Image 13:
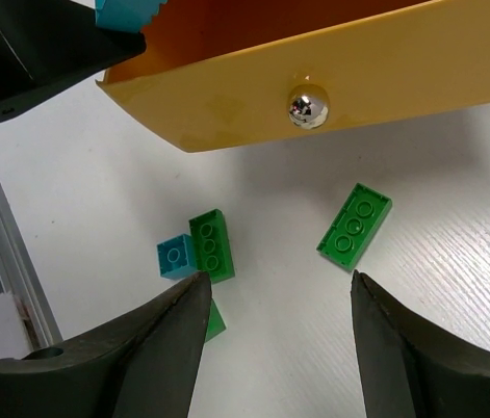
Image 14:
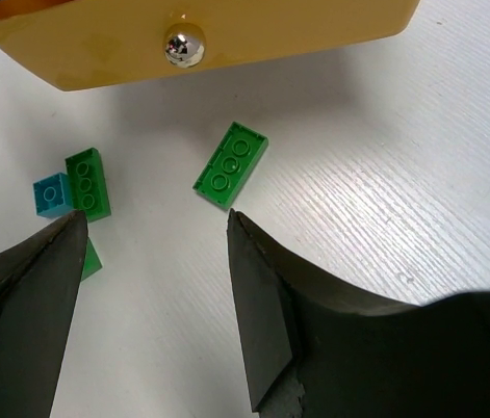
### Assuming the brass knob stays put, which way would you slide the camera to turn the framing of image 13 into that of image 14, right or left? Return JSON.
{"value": "right"}

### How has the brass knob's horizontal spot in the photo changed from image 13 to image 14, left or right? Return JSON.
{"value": "left"}

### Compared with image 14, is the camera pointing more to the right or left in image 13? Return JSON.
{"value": "left"}

